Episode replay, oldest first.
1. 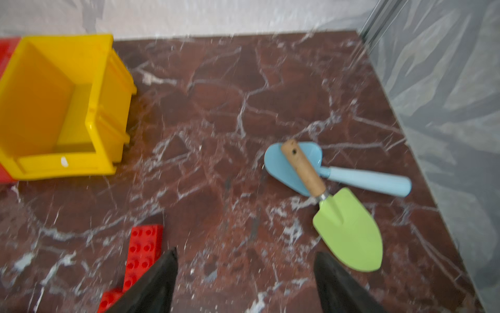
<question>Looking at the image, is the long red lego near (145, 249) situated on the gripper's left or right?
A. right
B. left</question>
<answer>B</answer>
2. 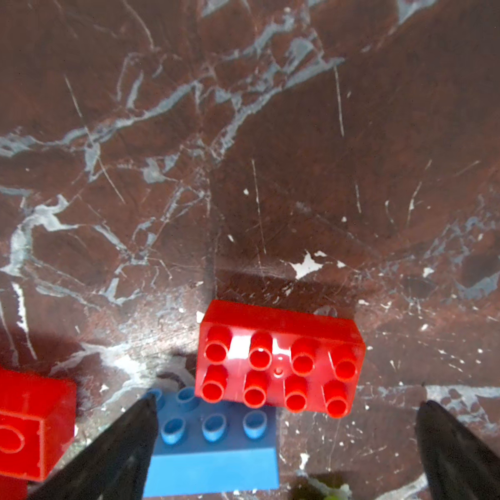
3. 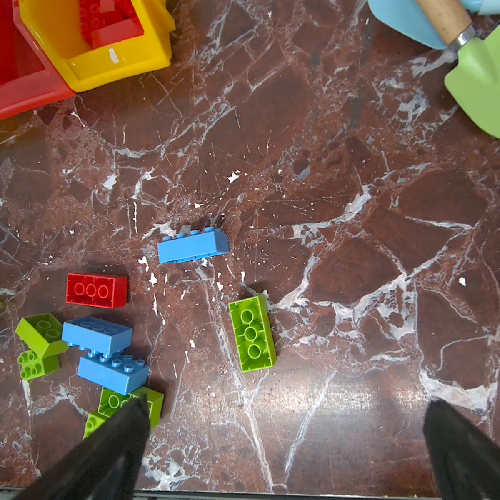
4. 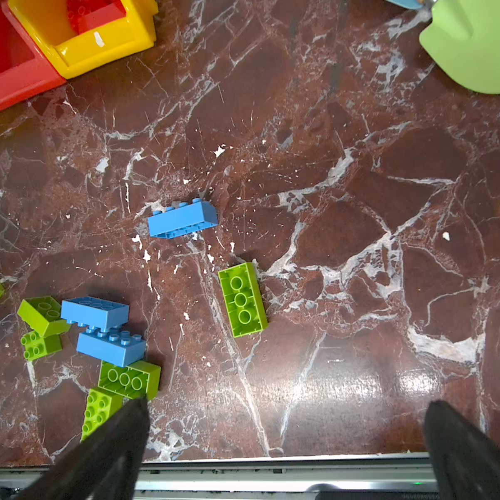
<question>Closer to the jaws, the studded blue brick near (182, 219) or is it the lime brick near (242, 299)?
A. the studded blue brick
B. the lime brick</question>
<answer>B</answer>
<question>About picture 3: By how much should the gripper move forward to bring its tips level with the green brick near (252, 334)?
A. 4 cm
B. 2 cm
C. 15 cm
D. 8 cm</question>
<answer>C</answer>
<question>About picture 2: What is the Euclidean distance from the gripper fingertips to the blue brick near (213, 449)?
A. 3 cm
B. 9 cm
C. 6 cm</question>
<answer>A</answer>
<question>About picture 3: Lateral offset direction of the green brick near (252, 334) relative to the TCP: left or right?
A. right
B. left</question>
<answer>B</answer>
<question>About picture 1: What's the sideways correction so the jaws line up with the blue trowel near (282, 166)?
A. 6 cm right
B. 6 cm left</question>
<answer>A</answer>
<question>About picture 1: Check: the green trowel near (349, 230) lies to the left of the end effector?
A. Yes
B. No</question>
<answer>B</answer>
